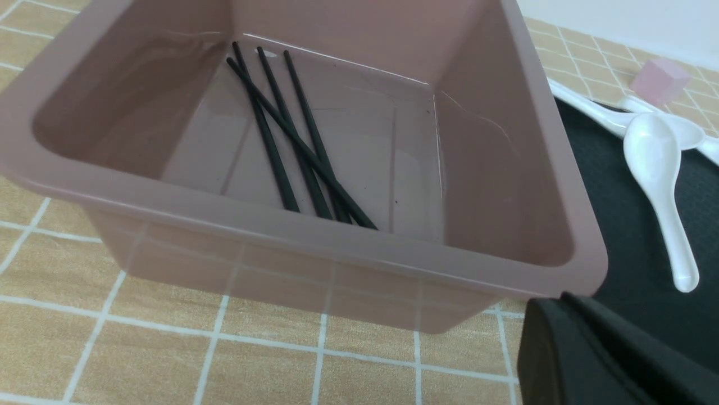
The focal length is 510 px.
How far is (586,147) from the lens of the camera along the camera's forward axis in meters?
0.424

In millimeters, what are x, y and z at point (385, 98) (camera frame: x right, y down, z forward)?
(19, -87, 401)

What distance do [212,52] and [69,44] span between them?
0.162 meters

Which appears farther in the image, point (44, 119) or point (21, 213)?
point (21, 213)

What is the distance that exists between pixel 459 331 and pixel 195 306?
133mm

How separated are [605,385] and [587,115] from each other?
1.337 ft

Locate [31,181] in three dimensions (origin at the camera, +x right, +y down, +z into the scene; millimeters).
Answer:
(-98, -8, 151)

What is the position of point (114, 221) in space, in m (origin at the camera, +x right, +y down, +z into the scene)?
(-0.091, 0.005, 0.188)

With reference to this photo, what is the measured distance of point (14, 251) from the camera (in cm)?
22.8

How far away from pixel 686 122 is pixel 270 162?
1.203ft

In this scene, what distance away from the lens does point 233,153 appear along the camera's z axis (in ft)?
1.019

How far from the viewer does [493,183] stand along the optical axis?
0.282 meters

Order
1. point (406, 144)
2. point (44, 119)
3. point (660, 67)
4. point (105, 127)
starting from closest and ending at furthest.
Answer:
point (44, 119)
point (105, 127)
point (406, 144)
point (660, 67)

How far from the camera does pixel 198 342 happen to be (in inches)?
8.77

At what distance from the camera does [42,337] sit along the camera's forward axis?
20.6 cm

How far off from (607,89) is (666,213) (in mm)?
205

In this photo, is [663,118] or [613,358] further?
[663,118]

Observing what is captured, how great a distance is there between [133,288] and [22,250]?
2.04 inches

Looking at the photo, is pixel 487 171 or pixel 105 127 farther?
pixel 487 171

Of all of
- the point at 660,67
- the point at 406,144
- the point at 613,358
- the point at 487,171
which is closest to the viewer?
the point at 613,358

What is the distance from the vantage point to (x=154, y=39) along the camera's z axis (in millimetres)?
265

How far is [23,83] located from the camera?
180mm

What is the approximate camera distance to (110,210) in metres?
0.156
